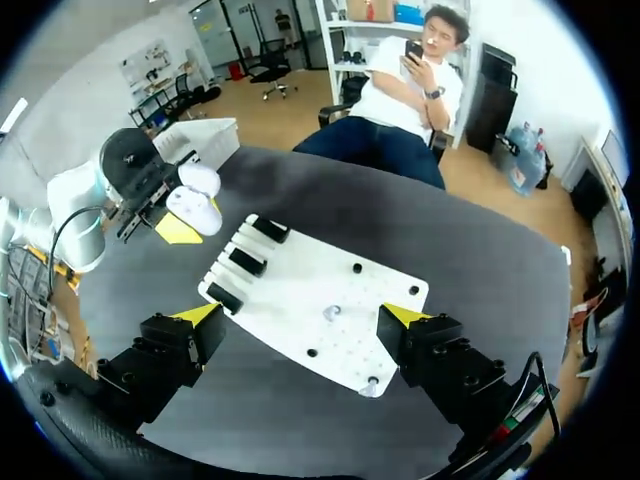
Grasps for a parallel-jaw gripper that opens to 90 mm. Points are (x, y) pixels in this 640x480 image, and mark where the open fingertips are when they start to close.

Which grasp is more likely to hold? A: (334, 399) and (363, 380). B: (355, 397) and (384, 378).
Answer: B

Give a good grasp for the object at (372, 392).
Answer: [[359, 375], [379, 395]]

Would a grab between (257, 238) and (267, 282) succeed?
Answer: No

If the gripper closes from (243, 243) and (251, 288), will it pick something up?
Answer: Yes

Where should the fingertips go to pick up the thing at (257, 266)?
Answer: [[243, 278], [259, 253]]

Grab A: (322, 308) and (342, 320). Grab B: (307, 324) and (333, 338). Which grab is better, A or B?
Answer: A

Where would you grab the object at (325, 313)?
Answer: [[320, 306], [345, 321]]

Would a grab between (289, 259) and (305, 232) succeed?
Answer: No

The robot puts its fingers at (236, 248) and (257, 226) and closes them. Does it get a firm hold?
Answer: No

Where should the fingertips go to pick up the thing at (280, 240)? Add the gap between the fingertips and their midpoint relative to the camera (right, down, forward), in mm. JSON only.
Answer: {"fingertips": [[265, 245], [279, 222]], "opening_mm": 43, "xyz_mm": [-53, 2, 315]}

